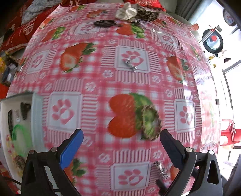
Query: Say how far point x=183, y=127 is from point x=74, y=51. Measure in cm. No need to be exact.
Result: 30 centimeters
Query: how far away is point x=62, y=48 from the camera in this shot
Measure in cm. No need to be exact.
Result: 17 centimeters
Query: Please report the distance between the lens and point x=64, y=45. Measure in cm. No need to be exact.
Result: 17 centimeters
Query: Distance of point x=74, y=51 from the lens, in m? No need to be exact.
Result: 0.17 meters
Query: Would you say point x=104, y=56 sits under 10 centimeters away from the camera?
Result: no
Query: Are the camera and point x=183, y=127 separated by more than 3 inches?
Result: yes
